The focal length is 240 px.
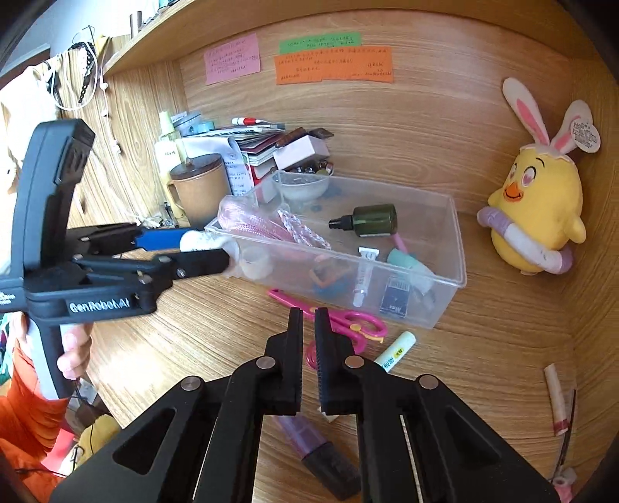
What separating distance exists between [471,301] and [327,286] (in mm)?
172

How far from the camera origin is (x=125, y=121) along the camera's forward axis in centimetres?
32.7

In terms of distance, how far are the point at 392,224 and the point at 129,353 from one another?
363mm

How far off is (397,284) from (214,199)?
11.61 inches

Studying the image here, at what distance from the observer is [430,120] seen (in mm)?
295

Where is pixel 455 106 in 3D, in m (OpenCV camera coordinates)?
(0.231, -0.231, 0.258)

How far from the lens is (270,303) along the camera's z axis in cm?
26.0

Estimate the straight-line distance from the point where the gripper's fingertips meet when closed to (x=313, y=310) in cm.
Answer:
10.3

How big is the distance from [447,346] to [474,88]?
1.182ft

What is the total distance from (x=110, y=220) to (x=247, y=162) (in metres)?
0.316

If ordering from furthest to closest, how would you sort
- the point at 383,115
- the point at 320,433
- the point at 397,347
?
the point at 383,115, the point at 397,347, the point at 320,433

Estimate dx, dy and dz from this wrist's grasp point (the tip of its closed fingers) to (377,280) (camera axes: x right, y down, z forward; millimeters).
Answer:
(60, -17, 66)

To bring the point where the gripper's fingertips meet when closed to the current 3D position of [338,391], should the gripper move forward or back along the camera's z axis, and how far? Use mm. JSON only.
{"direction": "back", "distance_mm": 61}

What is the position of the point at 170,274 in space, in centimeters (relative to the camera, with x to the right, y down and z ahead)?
(-7.8, 1.0, 12.2)

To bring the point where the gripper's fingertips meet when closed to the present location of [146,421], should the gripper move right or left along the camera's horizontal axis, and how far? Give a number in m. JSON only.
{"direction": "left", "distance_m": 0.045}

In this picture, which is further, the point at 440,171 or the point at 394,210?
the point at 440,171

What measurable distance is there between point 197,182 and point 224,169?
59 mm

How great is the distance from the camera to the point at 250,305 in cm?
26.0

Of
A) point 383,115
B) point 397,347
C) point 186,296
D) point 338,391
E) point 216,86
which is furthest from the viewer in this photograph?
point 216,86

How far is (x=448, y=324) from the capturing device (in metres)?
0.210

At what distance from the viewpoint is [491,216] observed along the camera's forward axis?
0.754ft

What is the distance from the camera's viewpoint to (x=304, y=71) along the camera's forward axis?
0.324m

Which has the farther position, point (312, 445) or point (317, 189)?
point (317, 189)

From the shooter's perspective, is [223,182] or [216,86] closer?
[223,182]

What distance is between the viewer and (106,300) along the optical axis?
0.271 ft

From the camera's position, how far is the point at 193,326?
24.0cm

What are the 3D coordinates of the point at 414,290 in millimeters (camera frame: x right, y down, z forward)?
(91, 28, 185)
